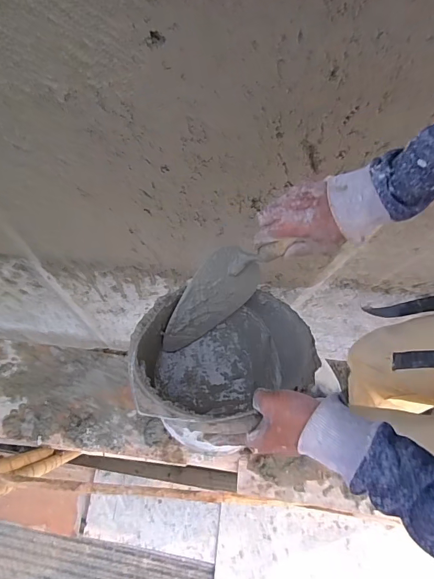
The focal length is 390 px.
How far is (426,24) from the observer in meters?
0.519

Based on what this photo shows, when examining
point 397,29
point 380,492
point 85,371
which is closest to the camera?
point 380,492

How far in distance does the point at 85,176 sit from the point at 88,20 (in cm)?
39.6

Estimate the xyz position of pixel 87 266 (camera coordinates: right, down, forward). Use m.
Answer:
(-0.488, -0.086, 1.405)

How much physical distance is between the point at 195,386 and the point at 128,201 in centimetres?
56.4

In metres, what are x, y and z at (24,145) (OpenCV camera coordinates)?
(-0.399, -0.299, 0.753)

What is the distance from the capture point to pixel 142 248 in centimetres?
120.0

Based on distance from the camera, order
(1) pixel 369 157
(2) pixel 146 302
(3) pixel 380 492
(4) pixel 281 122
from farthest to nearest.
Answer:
(2) pixel 146 302 > (1) pixel 369 157 > (4) pixel 281 122 > (3) pixel 380 492

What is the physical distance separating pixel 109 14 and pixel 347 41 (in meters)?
0.325

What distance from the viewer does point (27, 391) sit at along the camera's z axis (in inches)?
44.14

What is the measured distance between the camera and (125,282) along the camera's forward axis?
156.8 centimetres

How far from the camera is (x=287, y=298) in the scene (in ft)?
5.073

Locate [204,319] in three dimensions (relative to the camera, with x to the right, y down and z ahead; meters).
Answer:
(-0.022, 0.043, 0.588)

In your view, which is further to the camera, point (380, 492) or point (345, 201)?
point (345, 201)

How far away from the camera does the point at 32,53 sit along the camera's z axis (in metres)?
0.547

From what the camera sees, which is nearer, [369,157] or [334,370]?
[369,157]

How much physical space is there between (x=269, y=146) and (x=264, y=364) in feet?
1.348

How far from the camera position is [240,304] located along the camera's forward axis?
0.596 m

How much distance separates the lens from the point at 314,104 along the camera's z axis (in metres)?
0.649

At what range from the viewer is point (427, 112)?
658 millimetres

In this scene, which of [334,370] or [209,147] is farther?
[334,370]

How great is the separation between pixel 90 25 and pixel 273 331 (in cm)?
51.1

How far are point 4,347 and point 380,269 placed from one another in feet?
3.901
